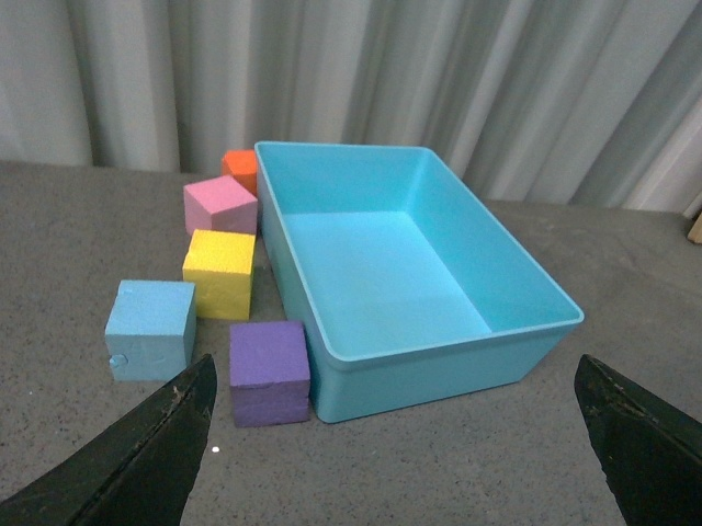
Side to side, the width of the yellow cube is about 5.9 centimetres.
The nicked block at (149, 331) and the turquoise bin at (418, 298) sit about 28.7 centimetres from each other.
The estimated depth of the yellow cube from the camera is 38.8 centimetres.
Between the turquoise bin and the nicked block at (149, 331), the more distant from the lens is the turquoise bin.
